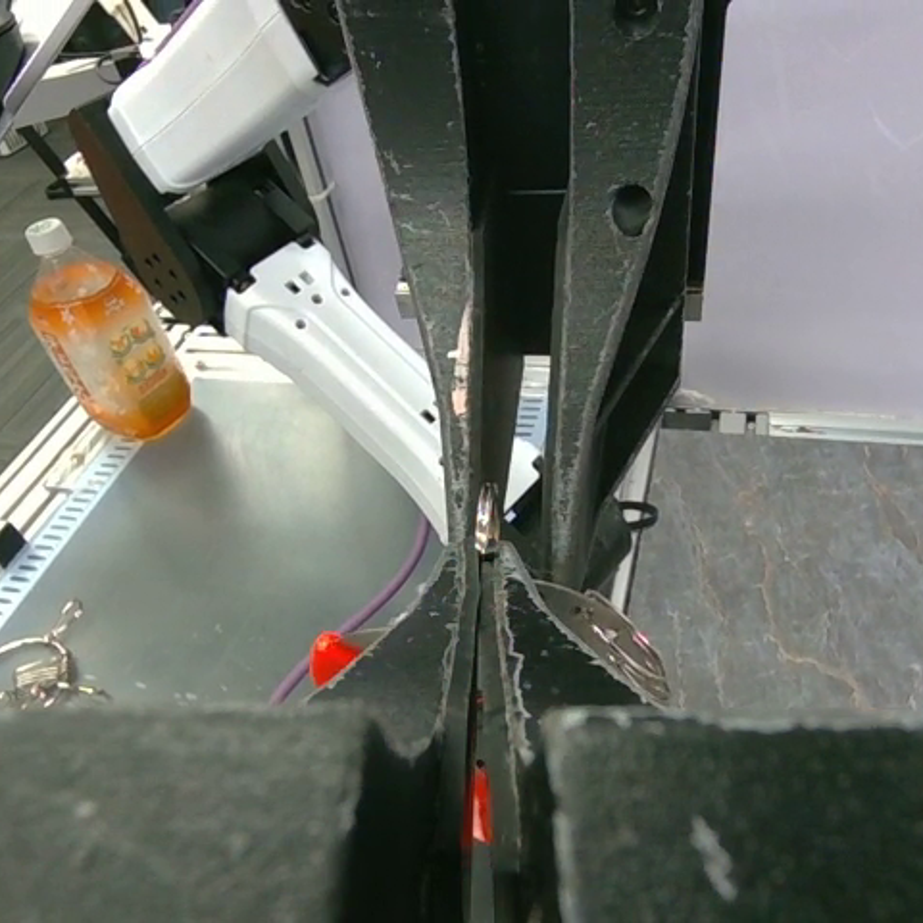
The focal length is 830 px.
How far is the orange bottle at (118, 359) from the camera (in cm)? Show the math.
True size ≈ 20.3 cm
Opposite edges: (35, 223), (164, 433)
Size in pixels = √((164 - 35)² + (433 - 223)²) = 246 px
Distance = focal length · true size / size in pixels = 830 · 20.3 / 246 = 68.5 cm
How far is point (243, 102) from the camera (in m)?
0.34
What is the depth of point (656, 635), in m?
0.55
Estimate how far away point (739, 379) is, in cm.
73.3
